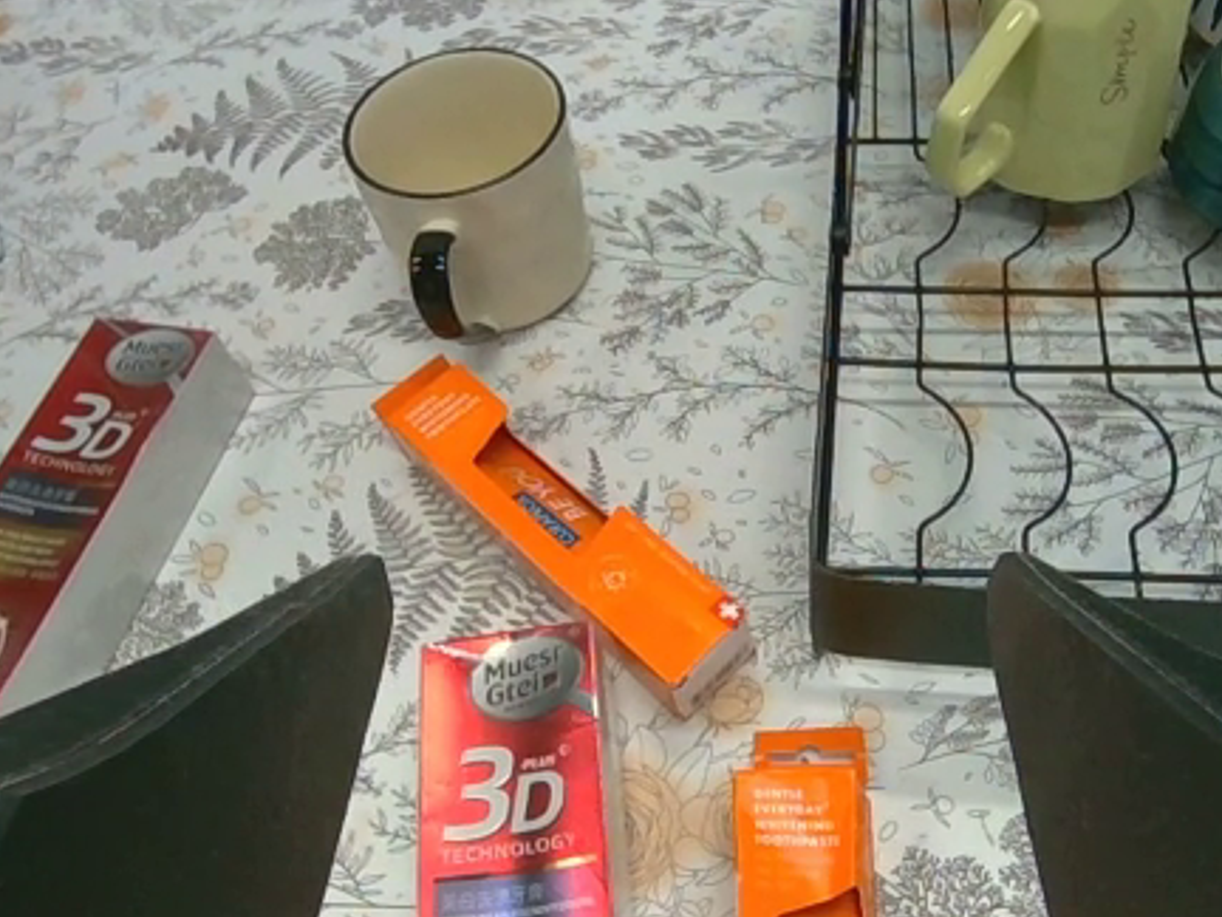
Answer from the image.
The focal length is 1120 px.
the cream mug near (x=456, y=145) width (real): 8.2 cm
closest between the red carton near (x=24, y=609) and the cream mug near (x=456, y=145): the red carton
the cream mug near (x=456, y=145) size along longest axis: 11.8 cm
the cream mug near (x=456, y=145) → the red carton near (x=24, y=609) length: 24.0 cm
